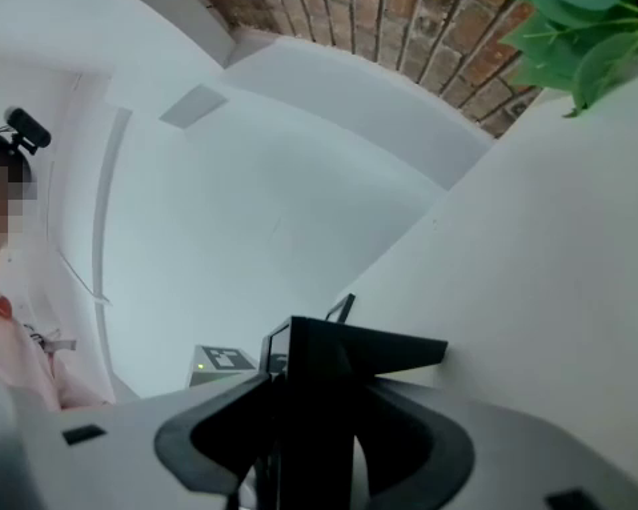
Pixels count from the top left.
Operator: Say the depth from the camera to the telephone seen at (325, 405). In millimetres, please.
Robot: 82 millimetres
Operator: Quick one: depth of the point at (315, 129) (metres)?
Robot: 0.616 metres
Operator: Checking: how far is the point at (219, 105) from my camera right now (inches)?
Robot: 25.2 inches
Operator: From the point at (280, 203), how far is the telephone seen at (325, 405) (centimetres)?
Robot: 67.0 centimetres
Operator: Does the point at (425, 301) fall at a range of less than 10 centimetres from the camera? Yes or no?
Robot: no
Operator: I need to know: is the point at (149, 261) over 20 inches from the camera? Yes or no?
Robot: yes
